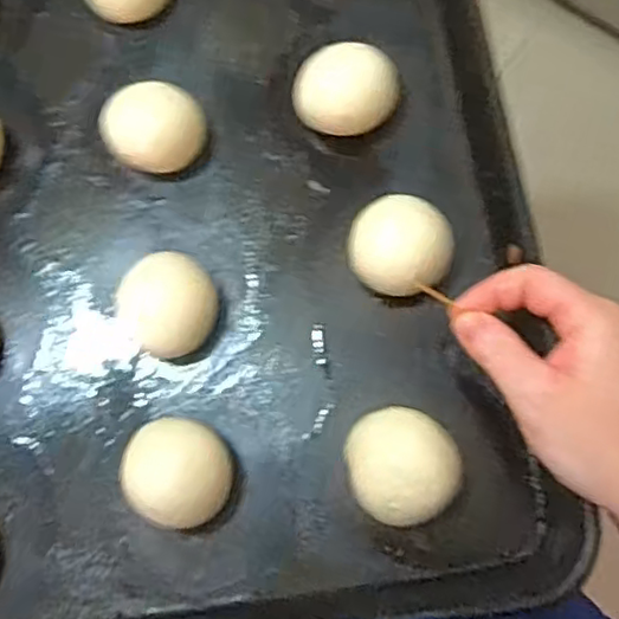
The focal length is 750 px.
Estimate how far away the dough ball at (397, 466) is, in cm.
38.6
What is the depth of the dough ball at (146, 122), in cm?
45.3
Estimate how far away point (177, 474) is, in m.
0.384
